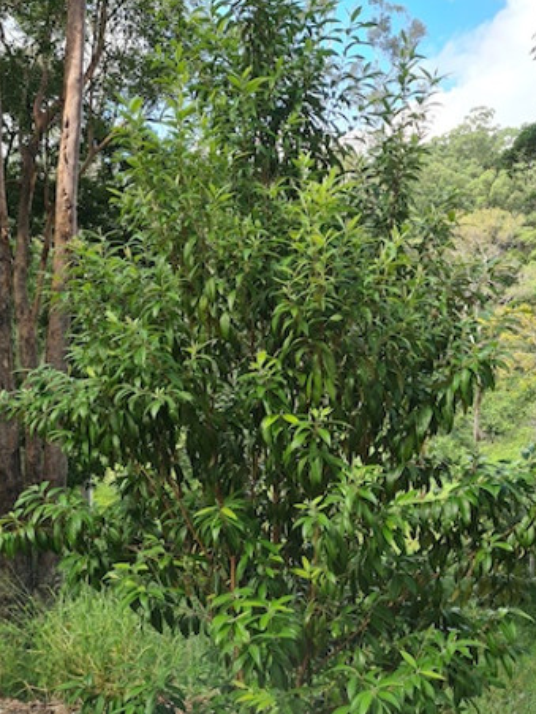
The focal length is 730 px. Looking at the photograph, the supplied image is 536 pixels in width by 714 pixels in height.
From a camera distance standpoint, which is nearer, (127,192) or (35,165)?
(127,192)

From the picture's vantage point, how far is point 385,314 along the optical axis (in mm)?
2339

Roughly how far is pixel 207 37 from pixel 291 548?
5.86ft

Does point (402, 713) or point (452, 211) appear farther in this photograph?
point (452, 211)

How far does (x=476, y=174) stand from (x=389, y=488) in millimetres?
25529

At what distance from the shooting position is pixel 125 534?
2597 millimetres

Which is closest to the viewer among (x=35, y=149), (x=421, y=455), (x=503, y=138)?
(x=421, y=455)

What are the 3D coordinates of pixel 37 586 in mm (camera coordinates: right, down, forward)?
(-2117, 2105, 6679)

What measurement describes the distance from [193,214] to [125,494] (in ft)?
3.33

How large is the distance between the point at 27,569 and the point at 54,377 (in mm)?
4748

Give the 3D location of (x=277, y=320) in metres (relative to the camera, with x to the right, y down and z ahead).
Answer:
(0.03, -0.11, 2.26)

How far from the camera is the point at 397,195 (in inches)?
107

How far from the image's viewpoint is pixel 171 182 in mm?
2367

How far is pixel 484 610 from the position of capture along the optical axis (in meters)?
2.50

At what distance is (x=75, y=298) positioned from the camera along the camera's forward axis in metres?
2.52

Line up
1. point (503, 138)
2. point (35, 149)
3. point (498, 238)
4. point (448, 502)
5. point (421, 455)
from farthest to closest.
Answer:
point (503, 138)
point (498, 238)
point (35, 149)
point (421, 455)
point (448, 502)

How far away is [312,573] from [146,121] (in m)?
1.53

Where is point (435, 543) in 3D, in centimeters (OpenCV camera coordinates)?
(54, 60, 232)

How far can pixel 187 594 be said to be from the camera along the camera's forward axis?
247 centimetres

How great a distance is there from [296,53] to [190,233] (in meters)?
0.83

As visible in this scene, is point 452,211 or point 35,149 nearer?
point 452,211

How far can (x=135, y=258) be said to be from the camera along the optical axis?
254 centimetres

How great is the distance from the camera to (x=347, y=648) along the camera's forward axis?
2423mm
